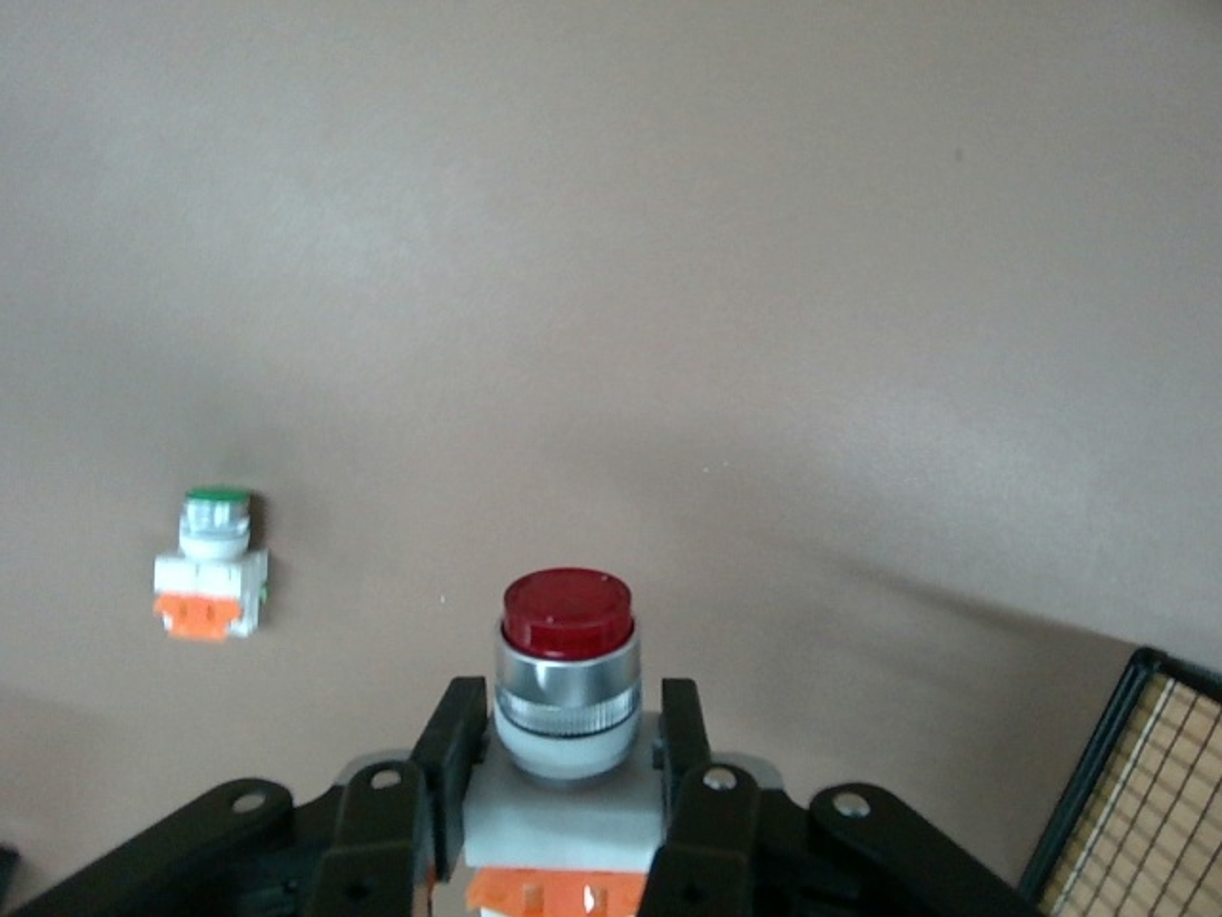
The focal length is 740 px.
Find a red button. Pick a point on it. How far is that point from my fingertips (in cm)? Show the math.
Where the fingertips would meet: at (570, 746), depth: about 16.4 cm
Red button: at (566, 616), depth: about 13.0 cm
Forward = object depth - fingertip depth = 13.0 - 16.4 = -3.4 cm
Right of the fingertips: about 0.1 cm
Down from the fingertips: about -3.6 cm
Straight-line distance = sqrt(forward^2 + right^2 + down^2) = sqrt((-3.4)^2 + 0.1^2 + (-3.6)^2) = 5.0 cm
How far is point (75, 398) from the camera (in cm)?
32.8
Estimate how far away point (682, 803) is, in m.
0.110
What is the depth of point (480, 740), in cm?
15.1
